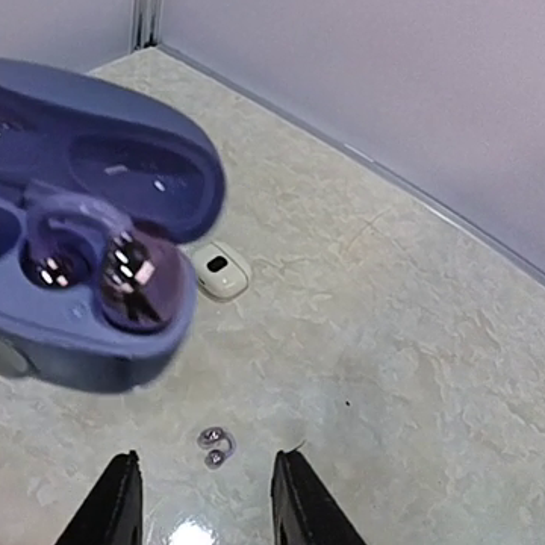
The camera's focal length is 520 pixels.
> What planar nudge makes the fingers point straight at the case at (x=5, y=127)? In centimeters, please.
Depth aside, aligning with the case at (x=5, y=127) needs a move of 3.7 cm to the left and 6.3 cm up.
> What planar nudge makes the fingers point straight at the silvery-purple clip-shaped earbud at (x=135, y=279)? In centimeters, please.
Depth aside, aligning with the silvery-purple clip-shaped earbud at (x=135, y=279) needs a move of 1.1 cm to the left and 4.4 cm up.
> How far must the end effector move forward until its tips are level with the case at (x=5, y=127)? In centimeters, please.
The approach-axis offset between the TCP and the case at (x=5, y=127) is 2.5 cm.
